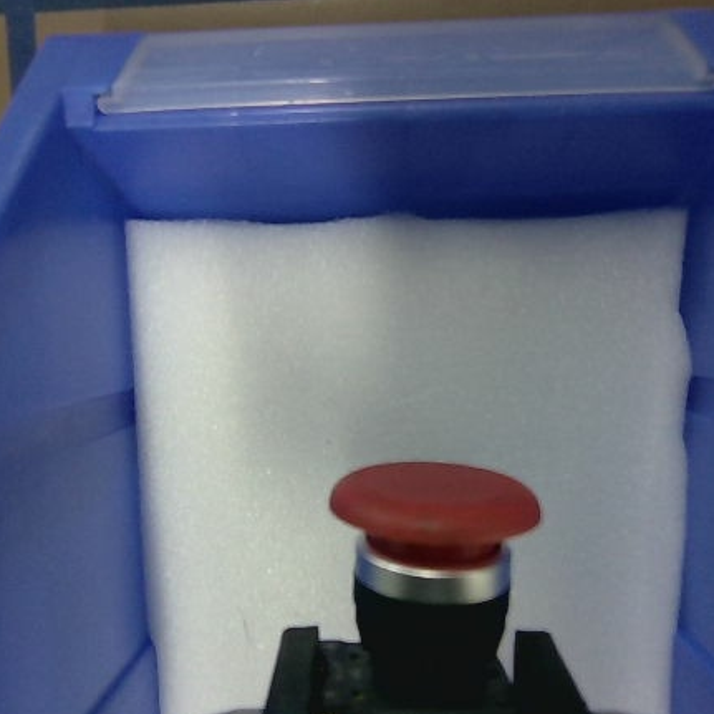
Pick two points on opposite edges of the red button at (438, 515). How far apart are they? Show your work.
Actual size ≈ 3.6 cm
Edges: (337, 515), (539, 515)
Size in the image = 539 - 337 = 202 px
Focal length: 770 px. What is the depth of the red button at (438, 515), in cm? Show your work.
Distance from the camera = focal length × actual size / size in the image = 770 × 3.6 / 202 = 13.7 cm
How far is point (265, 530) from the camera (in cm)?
24.5
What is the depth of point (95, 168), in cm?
21.1
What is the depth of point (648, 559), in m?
0.24
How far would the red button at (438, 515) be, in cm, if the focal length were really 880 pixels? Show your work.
Distance from the camera = focal length × actual size / size in the image = 880 × 3.6 / 202 = 15.7 cm
